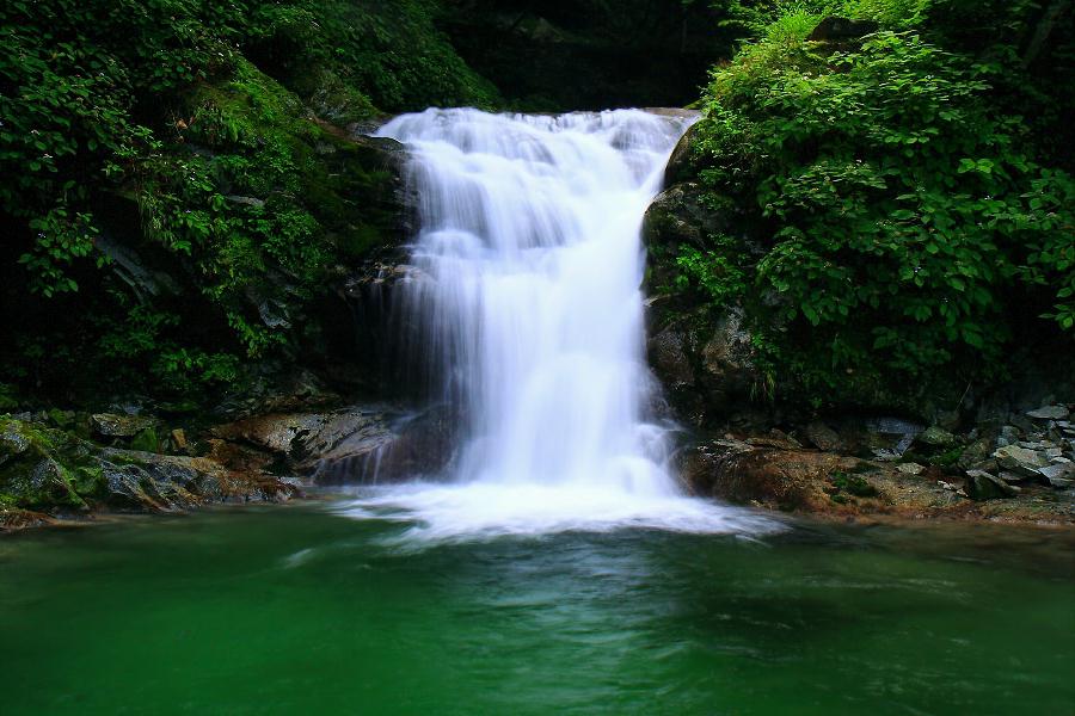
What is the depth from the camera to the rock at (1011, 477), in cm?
594.1
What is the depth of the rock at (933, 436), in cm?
655.5
